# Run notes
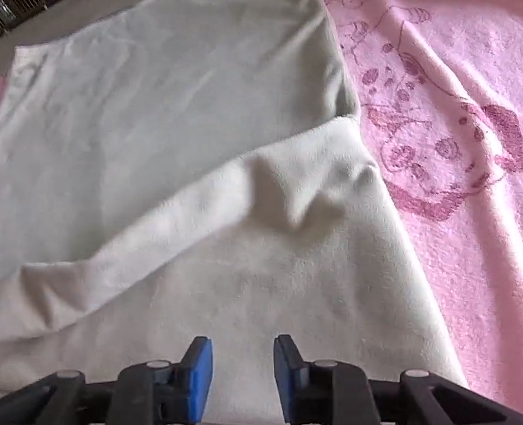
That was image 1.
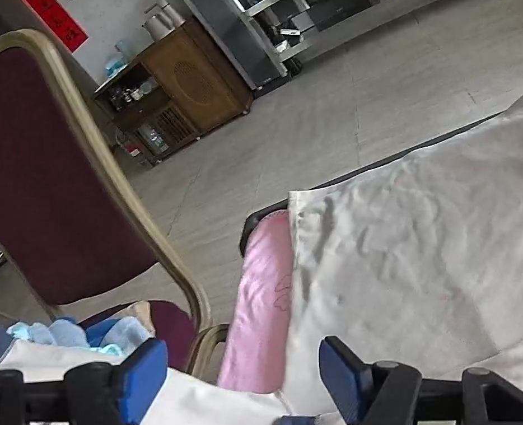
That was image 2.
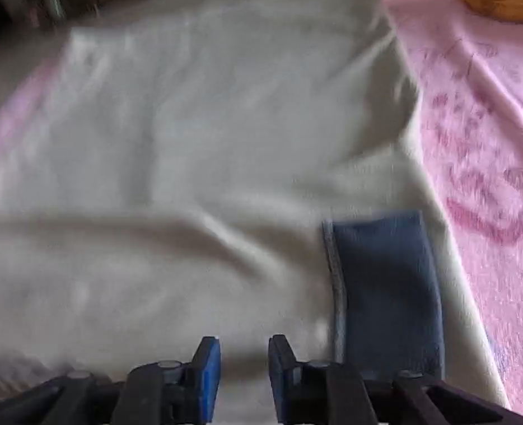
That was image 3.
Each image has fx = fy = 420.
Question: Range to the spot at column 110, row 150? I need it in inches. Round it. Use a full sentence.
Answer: Looking through the camera, the spot at column 110, row 150 is about 12 inches away.

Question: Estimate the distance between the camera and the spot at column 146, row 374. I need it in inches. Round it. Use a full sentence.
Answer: In this image, the depth of the spot at column 146, row 374 is roughly 3 inches.

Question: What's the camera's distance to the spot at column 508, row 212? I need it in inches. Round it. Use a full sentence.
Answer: The picture puts the spot at column 508, row 212 at a depth of 7 inches.

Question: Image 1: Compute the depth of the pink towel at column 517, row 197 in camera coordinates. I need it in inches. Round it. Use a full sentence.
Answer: The z-distance from the camera to the pink towel at column 517, row 197 is 7 inches.

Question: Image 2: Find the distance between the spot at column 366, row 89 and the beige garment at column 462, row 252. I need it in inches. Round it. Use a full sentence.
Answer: The 3D distance between the spot at column 366, row 89 and the beige garment at column 462, row 252 comes to 56 inches.

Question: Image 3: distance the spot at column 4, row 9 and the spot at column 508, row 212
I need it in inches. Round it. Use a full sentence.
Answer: Measured point to point, the spot at column 4, row 9 and the spot at column 508, row 212 are 158 inches apart.

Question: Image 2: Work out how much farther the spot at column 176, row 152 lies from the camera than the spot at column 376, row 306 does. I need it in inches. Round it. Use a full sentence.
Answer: How much farther the spot at column 176, row 152 is than the spot at column 376, row 306 from the camera: 82 inches.

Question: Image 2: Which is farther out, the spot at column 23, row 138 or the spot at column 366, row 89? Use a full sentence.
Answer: Looking at the spot at column 23, row 138 and the spot at column 366, row 89, the one further back is the spot at column 366, row 89.

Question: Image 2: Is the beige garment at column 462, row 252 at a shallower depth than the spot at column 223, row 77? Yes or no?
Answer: Yes.

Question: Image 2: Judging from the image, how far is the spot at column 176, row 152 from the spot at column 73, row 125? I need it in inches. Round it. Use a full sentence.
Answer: The actual distance between the spot at column 176, row 152 and the spot at column 73, row 125 is close to 80 inches.

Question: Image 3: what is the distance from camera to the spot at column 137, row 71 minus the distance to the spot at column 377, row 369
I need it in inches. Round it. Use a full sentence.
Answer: The additional distance from the camera to the spot at column 137, row 71, beyond the spot at column 377, row 369, is 10 inches.

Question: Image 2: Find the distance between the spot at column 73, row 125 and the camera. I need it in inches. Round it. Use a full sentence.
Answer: Looking through the camera, the spot at column 73, row 125 is about 20 inches away.

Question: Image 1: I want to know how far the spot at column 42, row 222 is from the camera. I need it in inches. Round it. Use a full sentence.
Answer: The distance from the camera to the spot at column 42, row 222 comes out to 11 inches.

